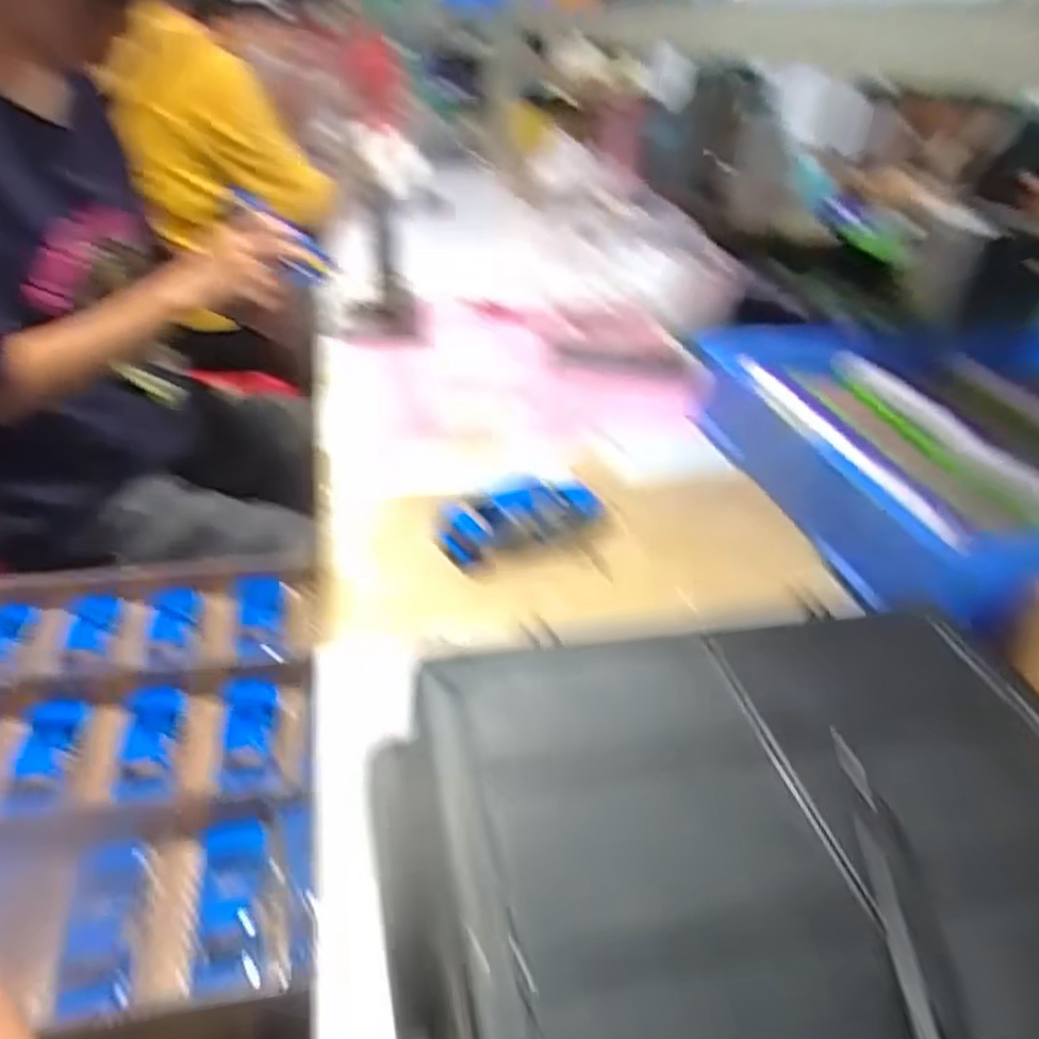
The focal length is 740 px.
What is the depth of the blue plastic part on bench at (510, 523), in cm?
56.7
